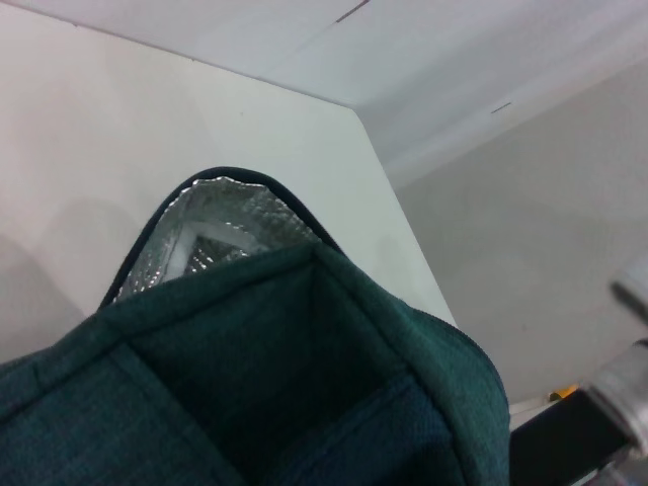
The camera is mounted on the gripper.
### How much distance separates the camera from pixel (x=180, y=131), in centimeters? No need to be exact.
Roughly 50 cm.

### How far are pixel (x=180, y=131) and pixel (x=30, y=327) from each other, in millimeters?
About 236 mm.

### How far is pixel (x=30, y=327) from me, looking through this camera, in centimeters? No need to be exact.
Around 31 cm.

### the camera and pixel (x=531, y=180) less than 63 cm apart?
no

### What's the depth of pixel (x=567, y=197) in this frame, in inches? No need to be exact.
55 in.

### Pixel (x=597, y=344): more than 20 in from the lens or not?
yes

